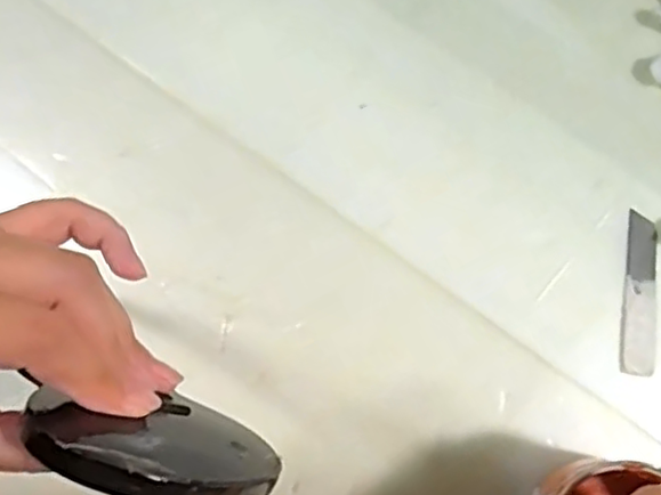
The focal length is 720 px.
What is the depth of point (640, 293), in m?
0.443
